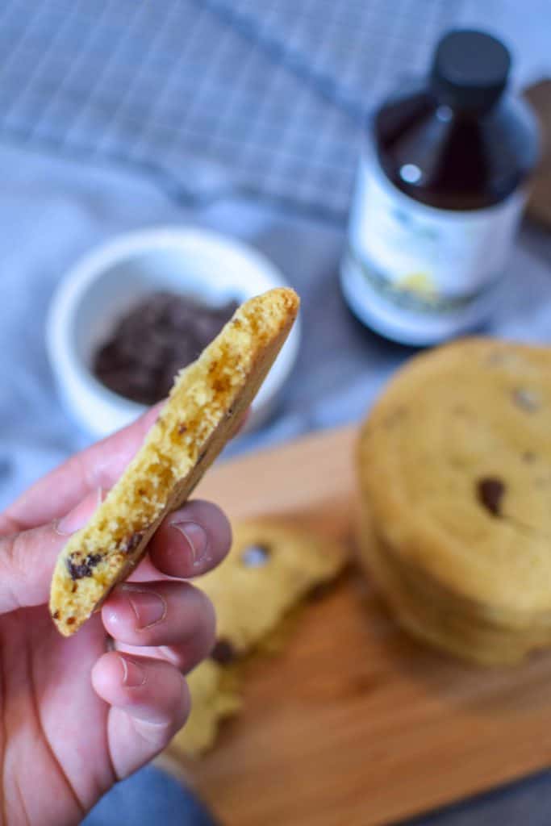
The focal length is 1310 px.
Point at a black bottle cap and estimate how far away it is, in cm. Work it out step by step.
Pixel: (469, 70)
Edge pixels: (460, 108), (478, 31)
Size in the image = sqrt((478 - 460)^2 + (108 - 31)^2) = 79 px
True size: about 2.7 cm
Distance = focal length * true size / size in the image = 1310 * 2.7 / 79 = 44.8 cm
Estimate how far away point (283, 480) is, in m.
0.487
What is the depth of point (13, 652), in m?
0.384
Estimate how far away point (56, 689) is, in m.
0.381
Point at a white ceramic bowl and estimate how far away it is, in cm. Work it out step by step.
Pixel: (133, 281)
Edge pixels: (48, 356), (265, 256)
Size in the image = sqrt((265 - 48)^2 + (356 - 256)^2) = 239 px
True size: about 9.1 cm
Distance = focal length * true size / size in the image = 1310 * 9.1 / 239 = 49.9 cm
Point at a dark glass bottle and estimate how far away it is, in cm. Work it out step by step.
Pixel: (439, 196)
Edge pixels: (402, 339), (483, 35)
Size in the image = sqrt((483 - 402)^2 + (339 - 35)^2) = 315 px
True size: about 11.2 cm
Distance = focal length * true size / size in the image = 1310 * 11.2 / 315 = 46.6 cm
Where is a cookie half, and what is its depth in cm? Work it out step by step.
Pixel: (171, 456)
Edge pixels: (55, 622), (287, 289)
Size in the image = sqrt((287 - 55)^2 + (622 - 289)^2) = 406 px
True size: about 9.4 cm
Distance = focal length * true size / size in the image = 1310 * 9.4 / 406 = 30.3 cm
